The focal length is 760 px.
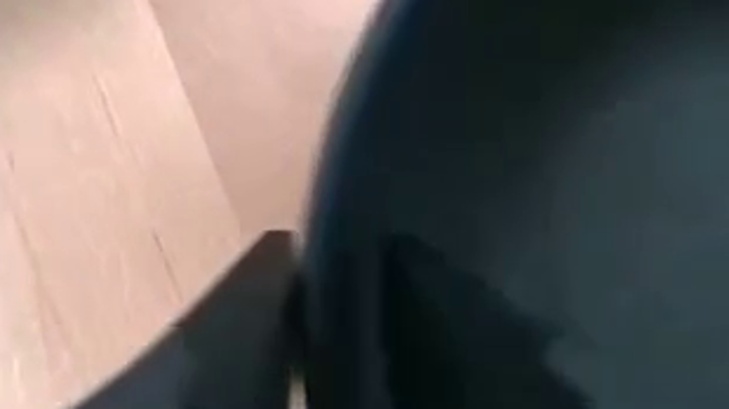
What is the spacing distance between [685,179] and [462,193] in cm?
4.3

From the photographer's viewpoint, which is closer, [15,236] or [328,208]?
[328,208]

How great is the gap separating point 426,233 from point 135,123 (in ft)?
0.262

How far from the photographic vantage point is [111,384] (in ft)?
0.209

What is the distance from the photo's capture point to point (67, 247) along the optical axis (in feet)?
0.548

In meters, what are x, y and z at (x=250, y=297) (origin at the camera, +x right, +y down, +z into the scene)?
(-0.012, 0.010, 0.081)

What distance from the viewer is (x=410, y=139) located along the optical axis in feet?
0.359

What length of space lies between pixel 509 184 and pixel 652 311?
3.5cm

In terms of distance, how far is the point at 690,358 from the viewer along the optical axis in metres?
0.139

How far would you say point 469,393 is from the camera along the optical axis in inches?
3.26

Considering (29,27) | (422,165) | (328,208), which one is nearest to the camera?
(328,208)

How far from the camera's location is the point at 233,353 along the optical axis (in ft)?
0.226

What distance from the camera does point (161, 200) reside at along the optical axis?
0.549 feet

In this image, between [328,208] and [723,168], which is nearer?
[328,208]

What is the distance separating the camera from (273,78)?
0.543ft

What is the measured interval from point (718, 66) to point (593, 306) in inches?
1.83

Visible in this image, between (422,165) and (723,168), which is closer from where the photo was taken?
(422,165)

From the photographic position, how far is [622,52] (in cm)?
13.1

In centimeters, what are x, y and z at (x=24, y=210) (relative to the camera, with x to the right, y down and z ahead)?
(-7.8, 0.1, 16.5)

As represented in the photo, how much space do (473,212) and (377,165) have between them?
0.029 m

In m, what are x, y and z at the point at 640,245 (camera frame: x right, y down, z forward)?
(0.047, 0.007, 0.138)

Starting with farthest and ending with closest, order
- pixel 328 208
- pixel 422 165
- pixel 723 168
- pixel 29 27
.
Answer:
pixel 29 27
pixel 723 168
pixel 422 165
pixel 328 208

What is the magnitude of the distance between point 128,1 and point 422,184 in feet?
0.289
